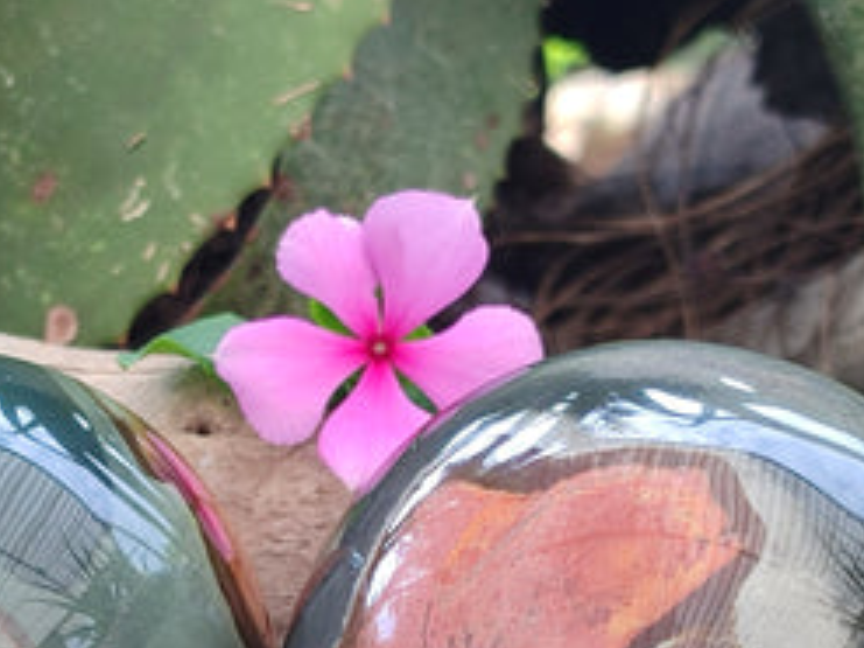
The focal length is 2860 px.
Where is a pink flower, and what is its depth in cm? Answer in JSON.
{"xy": [376, 331], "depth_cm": 36.1}
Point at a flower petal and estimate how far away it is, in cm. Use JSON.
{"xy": [285, 373], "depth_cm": 36.2}
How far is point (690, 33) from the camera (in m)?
0.506
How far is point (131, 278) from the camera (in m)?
0.403
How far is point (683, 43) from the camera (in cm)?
50.9
